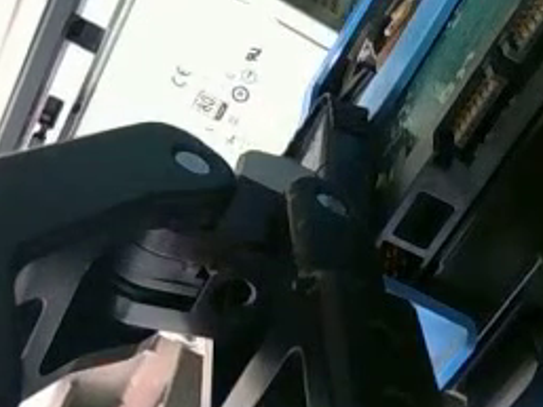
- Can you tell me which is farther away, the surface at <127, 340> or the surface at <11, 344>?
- the surface at <127, 340>
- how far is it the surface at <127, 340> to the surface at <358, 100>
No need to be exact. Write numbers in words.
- eight centimetres
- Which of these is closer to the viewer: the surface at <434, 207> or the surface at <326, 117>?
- the surface at <434, 207>
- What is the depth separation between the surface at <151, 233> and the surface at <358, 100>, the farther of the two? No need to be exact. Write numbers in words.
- six centimetres
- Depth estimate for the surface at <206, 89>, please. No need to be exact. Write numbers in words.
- thirty-three centimetres
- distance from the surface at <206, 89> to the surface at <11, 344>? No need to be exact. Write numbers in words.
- twenty-six centimetres
